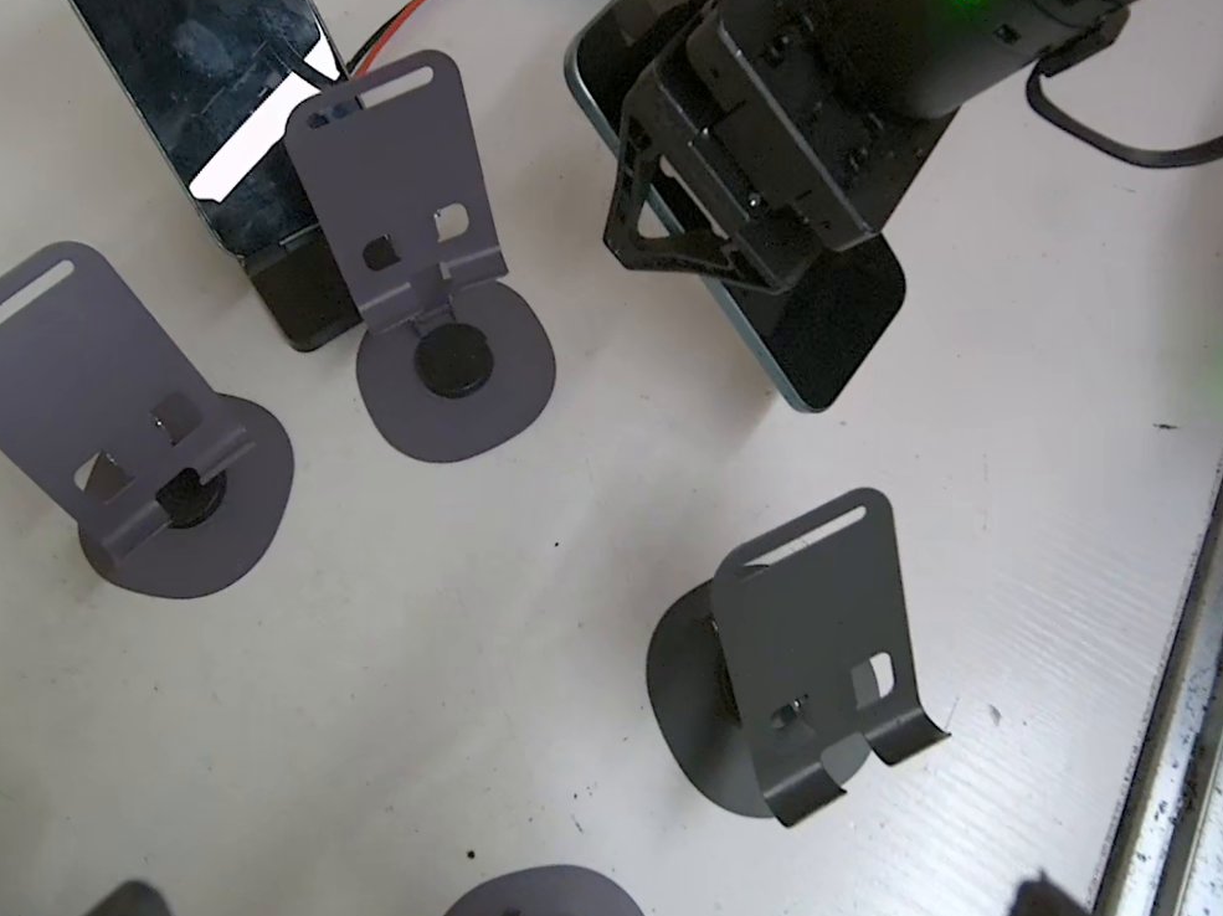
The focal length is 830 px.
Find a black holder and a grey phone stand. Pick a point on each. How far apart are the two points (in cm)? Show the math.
Black holder: at (384, 150), depth: about 27.0 cm
Grey phone stand: at (168, 466), depth: about 28.5 cm
Difference in the image plane: about 12.4 cm
Depth difference = 28.5 - 27.0 = 1.5 cm
Total distance = sqrt(difference in the image plane^2 + depth difference^2) = sqrt(12.4^2 + 1.5^2) = 12.5 cm
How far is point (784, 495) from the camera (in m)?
0.336
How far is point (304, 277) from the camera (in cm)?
33.5
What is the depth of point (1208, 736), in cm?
30.4
